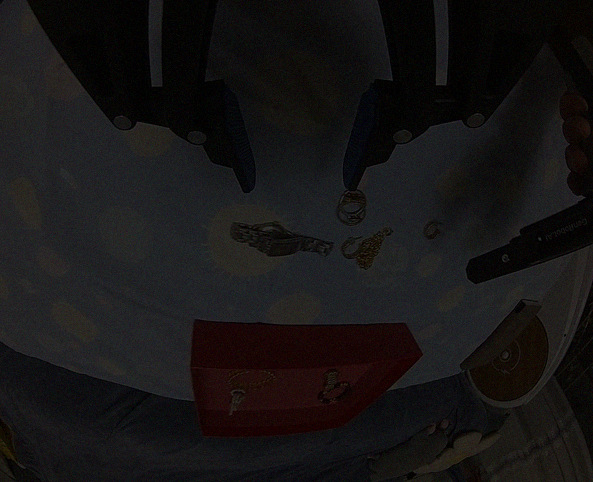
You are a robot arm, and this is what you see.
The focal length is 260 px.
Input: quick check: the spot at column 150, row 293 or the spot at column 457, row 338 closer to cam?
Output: spot at column 150, row 293
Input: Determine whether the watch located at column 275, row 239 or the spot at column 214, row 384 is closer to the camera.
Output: watch located at column 275, row 239
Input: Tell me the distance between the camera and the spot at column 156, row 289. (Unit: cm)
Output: 18.9
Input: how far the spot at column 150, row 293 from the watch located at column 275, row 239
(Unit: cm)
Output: 11.8
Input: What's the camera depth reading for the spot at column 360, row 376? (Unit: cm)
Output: 34.1
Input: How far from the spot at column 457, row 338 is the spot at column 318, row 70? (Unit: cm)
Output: 42.9
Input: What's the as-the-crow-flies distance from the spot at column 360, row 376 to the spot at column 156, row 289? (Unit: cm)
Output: 30.9
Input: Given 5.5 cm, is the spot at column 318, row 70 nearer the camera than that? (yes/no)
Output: no
